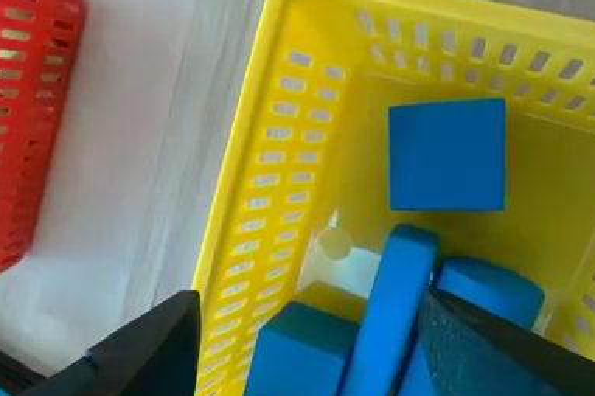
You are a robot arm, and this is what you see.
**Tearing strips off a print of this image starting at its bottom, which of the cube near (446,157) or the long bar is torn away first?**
the long bar

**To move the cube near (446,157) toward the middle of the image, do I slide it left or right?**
left

